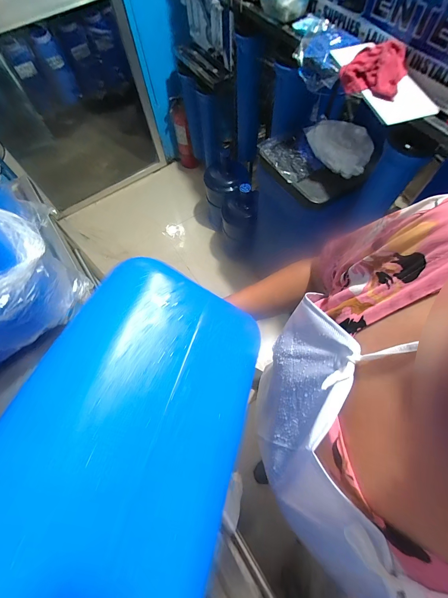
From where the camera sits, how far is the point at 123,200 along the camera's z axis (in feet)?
6.399

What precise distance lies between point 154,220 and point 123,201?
0.806 ft

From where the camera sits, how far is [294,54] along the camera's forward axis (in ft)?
2.533

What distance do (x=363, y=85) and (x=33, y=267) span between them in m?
0.832

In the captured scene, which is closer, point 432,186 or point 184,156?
point 432,186

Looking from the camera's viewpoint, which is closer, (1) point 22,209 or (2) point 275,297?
(2) point 275,297

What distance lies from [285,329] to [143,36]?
177.8 cm

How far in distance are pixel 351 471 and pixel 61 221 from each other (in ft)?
7.058

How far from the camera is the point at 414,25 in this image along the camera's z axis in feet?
2.134

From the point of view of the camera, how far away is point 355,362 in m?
0.228

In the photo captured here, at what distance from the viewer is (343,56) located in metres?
0.723

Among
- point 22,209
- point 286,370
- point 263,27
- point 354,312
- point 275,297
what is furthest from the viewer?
point 263,27

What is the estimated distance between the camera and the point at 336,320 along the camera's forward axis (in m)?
0.267

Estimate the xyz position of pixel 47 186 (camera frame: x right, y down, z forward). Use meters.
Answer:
(-1.334, -0.854, 2.033)

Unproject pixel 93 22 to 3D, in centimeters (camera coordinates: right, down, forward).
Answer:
(-83.7, -177.2, 172.2)

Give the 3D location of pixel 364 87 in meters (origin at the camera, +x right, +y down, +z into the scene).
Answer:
(0.337, -0.508, 0.646)

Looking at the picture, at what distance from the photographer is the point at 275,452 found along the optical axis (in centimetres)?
31.1

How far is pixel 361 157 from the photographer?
100.9 centimetres

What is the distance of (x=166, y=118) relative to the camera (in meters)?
1.660

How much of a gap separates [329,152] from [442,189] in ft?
1.244

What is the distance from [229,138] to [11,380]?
177.5 cm

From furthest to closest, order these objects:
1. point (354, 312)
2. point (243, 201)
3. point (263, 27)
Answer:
point (243, 201)
point (263, 27)
point (354, 312)
